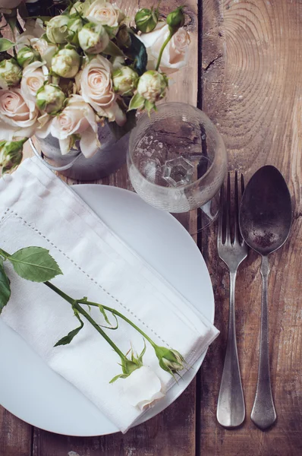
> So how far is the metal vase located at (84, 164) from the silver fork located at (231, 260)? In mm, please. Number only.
144
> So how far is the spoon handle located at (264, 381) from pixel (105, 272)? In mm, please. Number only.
155
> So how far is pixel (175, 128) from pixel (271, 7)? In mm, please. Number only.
149
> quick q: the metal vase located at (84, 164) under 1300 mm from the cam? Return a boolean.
True
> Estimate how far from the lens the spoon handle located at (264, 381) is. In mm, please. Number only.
610
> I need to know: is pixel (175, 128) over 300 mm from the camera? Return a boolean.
True
